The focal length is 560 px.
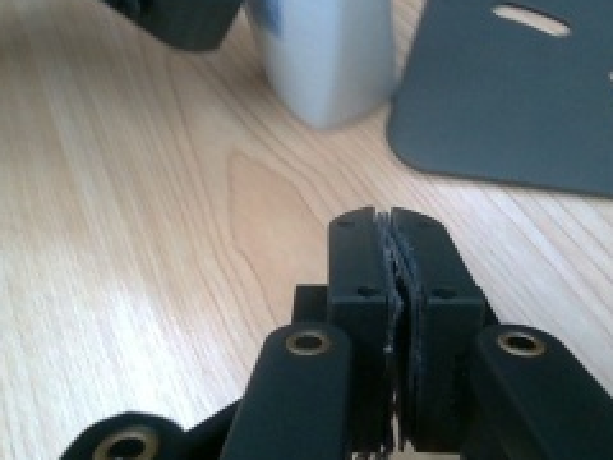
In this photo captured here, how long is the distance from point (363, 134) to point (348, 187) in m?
0.02

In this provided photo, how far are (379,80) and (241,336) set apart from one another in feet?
0.27

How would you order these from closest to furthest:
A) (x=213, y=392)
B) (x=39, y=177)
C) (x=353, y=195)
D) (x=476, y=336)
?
(x=476, y=336) → (x=213, y=392) → (x=353, y=195) → (x=39, y=177)

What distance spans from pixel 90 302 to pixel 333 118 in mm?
84

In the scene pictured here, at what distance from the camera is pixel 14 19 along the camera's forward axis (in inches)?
9.16

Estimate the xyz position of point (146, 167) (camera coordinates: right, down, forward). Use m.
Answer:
(-0.049, -0.019, 0.171)

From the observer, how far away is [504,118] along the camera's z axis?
0.15 metres

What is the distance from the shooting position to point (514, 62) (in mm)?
164

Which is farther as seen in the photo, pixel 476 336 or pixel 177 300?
pixel 177 300

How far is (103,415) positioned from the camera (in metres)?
0.13

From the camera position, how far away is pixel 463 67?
167mm

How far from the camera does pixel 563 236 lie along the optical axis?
0.434 ft

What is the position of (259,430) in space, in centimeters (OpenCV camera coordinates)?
(-0.4, 1.9, 5.2)

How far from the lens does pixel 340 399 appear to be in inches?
2.24

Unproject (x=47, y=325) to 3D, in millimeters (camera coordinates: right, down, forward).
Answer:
(-67, 25, 147)

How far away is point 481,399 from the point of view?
0.06 meters

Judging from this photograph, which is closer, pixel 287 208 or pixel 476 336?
pixel 476 336

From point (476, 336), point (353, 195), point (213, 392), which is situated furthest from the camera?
point (353, 195)

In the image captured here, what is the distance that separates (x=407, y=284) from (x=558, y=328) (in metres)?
0.06

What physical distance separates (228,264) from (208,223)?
0.01 metres

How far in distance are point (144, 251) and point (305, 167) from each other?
5.0 centimetres

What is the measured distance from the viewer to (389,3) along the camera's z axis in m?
0.14

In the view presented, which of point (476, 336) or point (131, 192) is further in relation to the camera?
point (131, 192)
